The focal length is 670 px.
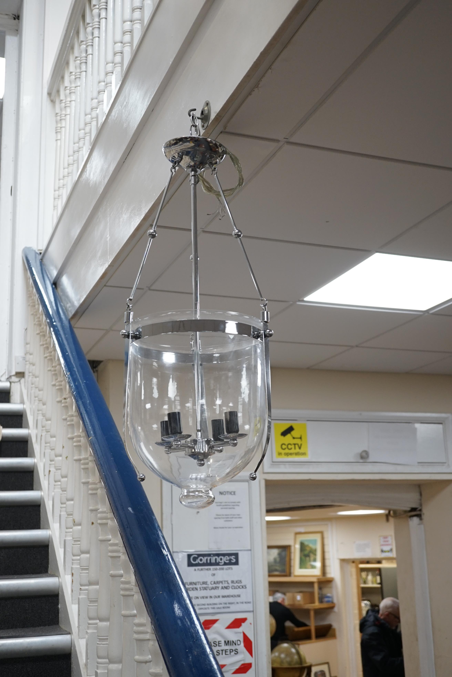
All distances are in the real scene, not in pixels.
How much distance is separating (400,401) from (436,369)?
0.33 meters

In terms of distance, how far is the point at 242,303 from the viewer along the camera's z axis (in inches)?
117

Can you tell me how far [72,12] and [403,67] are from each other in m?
2.49

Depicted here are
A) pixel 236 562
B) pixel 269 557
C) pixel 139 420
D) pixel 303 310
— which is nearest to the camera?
pixel 139 420

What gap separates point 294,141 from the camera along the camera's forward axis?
1.71 metres

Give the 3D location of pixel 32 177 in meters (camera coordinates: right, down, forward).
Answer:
(-1.16, -0.96, 3.98)

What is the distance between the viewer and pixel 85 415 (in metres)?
2.05

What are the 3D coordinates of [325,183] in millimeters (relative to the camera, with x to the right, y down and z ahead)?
(288, -447, 1924)

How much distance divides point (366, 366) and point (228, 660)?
1864 mm

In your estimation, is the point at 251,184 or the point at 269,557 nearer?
the point at 251,184

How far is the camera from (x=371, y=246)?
2.37m

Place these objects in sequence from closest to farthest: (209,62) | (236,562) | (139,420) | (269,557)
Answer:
(139,420)
(209,62)
(236,562)
(269,557)

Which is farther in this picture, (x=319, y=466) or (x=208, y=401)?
(x=319, y=466)

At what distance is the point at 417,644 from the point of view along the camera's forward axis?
429 cm

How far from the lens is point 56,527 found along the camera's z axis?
96.3 inches

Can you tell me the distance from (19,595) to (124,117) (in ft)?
5.44

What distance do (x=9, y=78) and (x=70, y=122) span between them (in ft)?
4.45

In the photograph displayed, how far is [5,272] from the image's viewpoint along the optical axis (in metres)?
4.23

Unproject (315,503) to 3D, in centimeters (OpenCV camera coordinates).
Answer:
(59, 108, 435)

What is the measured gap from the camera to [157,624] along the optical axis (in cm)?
138

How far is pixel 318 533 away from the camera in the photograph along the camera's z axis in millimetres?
9180

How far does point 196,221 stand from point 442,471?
11.2 ft

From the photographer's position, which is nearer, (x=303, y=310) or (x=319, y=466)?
(x=303, y=310)
